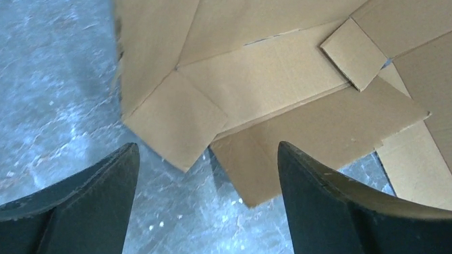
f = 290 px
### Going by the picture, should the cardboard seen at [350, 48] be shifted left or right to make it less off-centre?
Left

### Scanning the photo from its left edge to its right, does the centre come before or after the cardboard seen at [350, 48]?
Before

